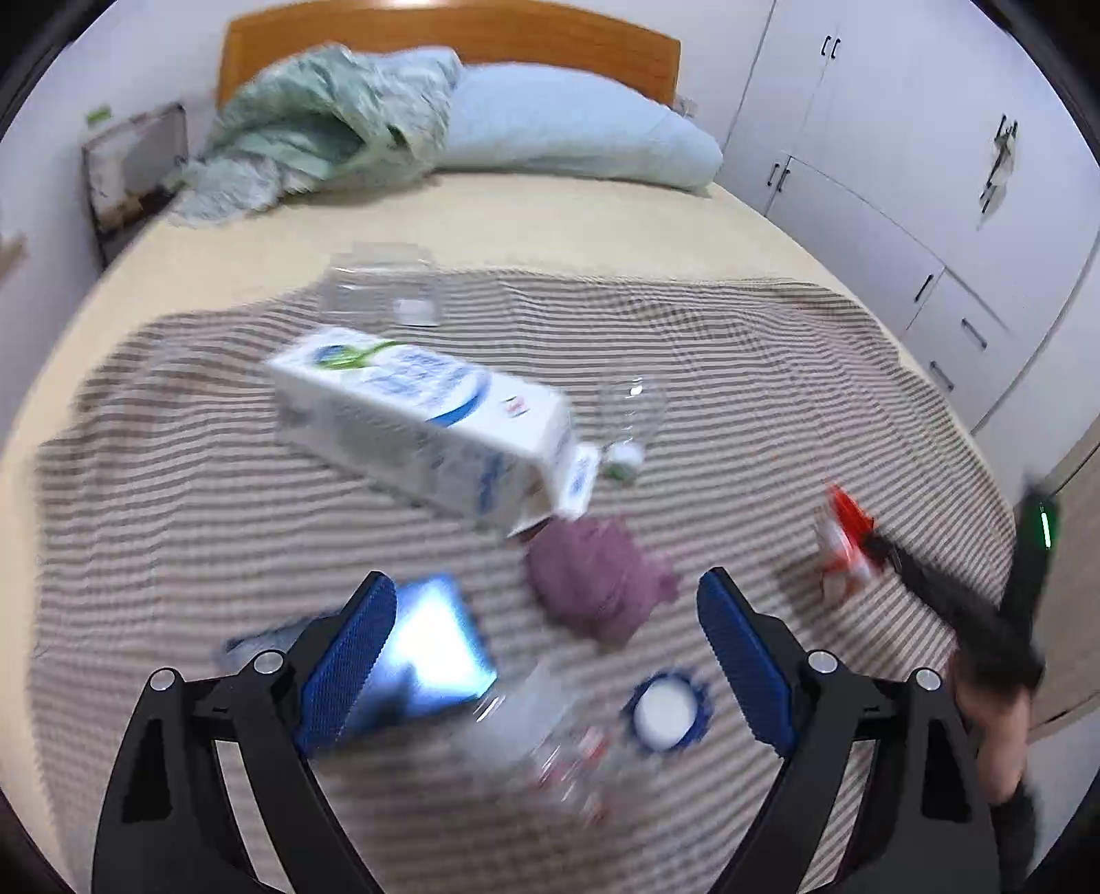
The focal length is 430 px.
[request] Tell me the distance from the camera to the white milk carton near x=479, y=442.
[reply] 0.219 m
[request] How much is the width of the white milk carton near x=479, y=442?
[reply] 0.089 m
